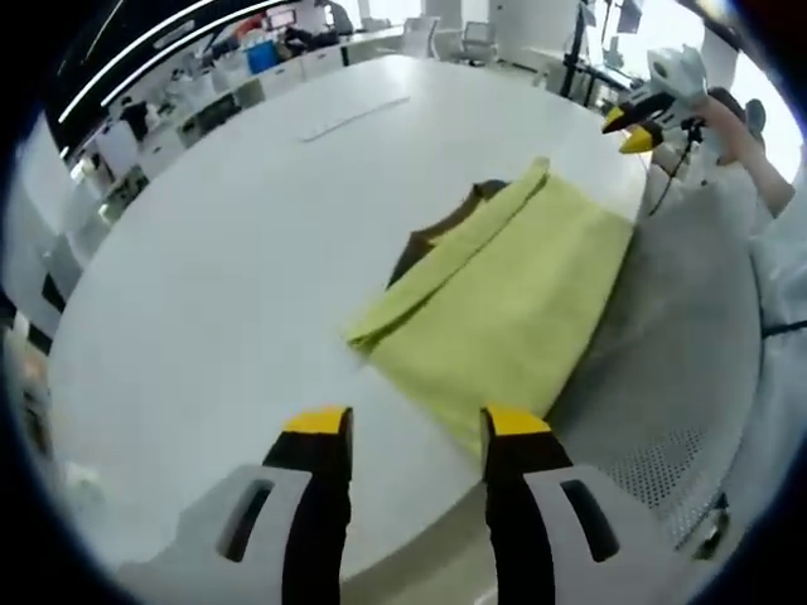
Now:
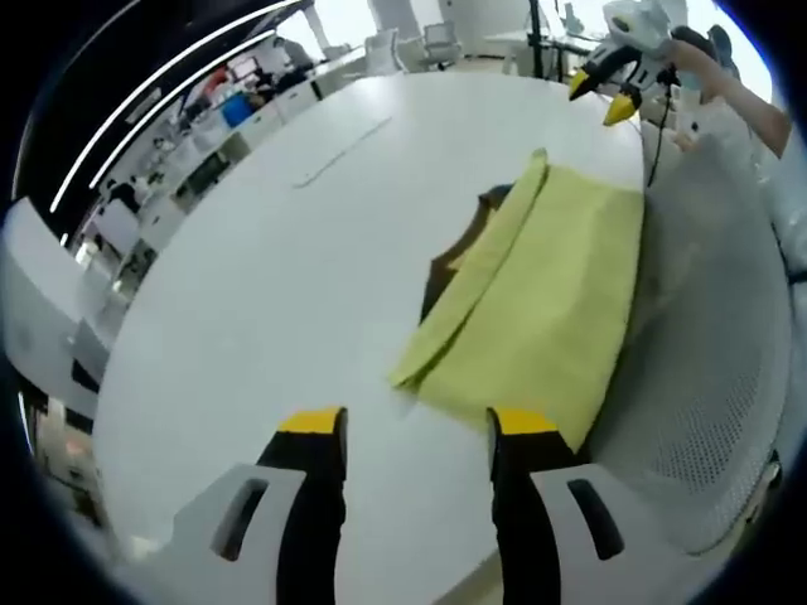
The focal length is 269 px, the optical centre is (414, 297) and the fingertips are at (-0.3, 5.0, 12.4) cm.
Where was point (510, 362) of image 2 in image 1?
[467, 343]
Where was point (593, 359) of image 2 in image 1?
[550, 361]
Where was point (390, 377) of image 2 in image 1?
[346, 332]
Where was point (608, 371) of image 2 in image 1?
[564, 375]
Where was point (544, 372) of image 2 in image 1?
[499, 361]
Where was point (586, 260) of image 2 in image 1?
[564, 268]
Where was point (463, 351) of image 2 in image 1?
[423, 322]
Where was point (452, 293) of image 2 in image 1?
[424, 266]
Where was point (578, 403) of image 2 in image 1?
[529, 398]
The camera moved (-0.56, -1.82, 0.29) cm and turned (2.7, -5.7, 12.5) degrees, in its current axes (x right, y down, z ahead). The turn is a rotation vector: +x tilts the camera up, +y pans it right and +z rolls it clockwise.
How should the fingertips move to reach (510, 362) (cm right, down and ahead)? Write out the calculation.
Same point in image 1: (467, 343)
Lens distortion: too large to triangulate
Estimated depth ≈ 21.3 cm
Right of the camera ≈ 8.1 cm
Down from the camera ≈ 5.5 cm
From the fingertips = (right, down, depth) − fingertips = (8.1, 5.5, 21.3) − (-0.3, 5.0, 12.4) = (8.4, 0.5, 8.9) cm
If I closed now, would that point be between the fingertips? no
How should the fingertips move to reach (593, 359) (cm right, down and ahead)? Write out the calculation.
Same point in image 1: (550, 361)
Lens distortion: too large to triangulate
Estimated depth ≈ 18.9 cm
Right of the camera ≈ 15.4 cm
Down from the camera ≈ 5.4 cm
From the fingertips = (right, down, depth) − fingertips = (15.4, 5.4, 18.9) − (-0.3, 5.0, 12.4) = (15.7, 0.4, 6.5) cm
If I closed now, would that point be between the fingertips? no
